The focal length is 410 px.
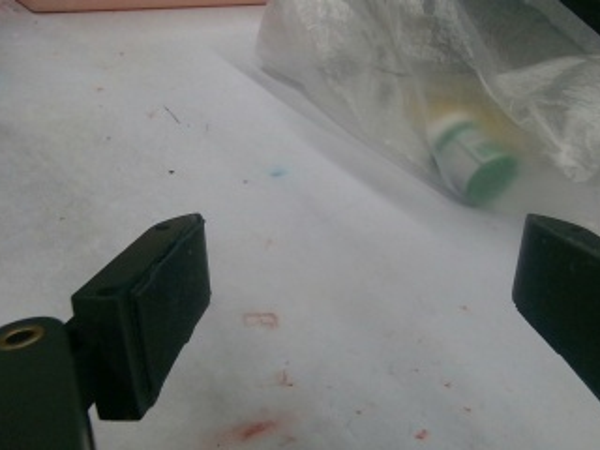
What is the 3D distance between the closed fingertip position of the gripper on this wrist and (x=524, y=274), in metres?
0.04

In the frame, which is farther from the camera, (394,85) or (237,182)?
(394,85)

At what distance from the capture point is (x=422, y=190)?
0.27 m

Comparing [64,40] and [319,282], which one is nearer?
[319,282]

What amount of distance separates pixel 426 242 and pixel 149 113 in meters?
0.19

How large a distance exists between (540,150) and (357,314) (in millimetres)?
151

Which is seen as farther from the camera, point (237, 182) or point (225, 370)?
point (237, 182)

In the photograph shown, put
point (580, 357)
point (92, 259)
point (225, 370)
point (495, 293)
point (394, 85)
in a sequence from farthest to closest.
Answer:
1. point (394, 85)
2. point (495, 293)
3. point (92, 259)
4. point (225, 370)
5. point (580, 357)

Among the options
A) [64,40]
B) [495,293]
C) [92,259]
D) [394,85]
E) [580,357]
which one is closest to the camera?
[580,357]

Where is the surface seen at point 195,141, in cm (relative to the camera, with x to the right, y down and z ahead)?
(-6.4, -5.2, 25.8)

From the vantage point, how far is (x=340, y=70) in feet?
1.02

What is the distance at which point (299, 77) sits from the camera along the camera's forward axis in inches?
13.09

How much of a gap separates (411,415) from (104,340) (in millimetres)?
124

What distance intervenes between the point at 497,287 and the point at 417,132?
0.12 meters

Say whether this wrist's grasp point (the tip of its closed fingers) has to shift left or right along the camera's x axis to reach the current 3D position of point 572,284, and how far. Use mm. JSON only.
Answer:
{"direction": "right", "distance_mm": 37}

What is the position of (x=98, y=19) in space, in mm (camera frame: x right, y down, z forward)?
(-175, -179, 366)

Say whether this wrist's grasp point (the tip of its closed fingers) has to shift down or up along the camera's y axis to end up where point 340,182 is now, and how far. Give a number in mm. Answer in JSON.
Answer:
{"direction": "up", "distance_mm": 33}

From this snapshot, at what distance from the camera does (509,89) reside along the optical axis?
0.24 meters

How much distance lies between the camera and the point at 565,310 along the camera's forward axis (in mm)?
79

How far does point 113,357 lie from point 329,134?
250 mm

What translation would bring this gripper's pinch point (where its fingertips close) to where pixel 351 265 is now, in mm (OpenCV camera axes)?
(9, 14, 92)

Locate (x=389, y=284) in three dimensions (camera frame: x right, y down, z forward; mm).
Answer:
(44, 29, 199)

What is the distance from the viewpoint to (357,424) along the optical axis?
14.6 centimetres

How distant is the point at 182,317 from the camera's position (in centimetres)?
8.8

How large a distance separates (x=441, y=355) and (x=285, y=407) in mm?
73

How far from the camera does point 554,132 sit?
0.22 metres

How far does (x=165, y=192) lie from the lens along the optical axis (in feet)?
0.71
